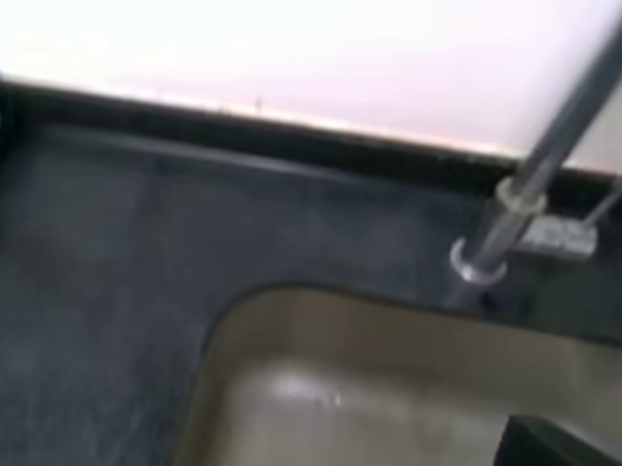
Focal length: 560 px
**Question:** Estimate the camera's range to the spot at pixel column 367, row 304. Measure in cm.
**Answer:** 49.6

**Question:** Say the depth of the spot at pixel column 372, row 314. Measure in cm.
**Answer:** 50.1

**Question:** please estimate depth for the spot at pixel column 85, row 46
Measure in cm.
**Answer:** 49.9

**Question:** Next: depth of the spot at pixel column 332, row 235 minus depth of the spot at pixel column 523, row 191. Measure in cm.
**Answer:** 7.7

**Question:** The spot at pixel column 105, row 267 vs the spot at pixel column 524, row 449, which is nearer the lens?
**Answer:** spot at pixel column 524, row 449

**Question:** I'm wondering how far the spot at pixel column 85, row 46 is from the spot at pixel column 367, row 304. Measure in cm.
**Answer:** 35.4

**Question:** Length of the straight line joining the spot at pixel column 523, row 191 and the spot at pixel column 105, row 267? Measure in cm.
**Answer:** 34.7

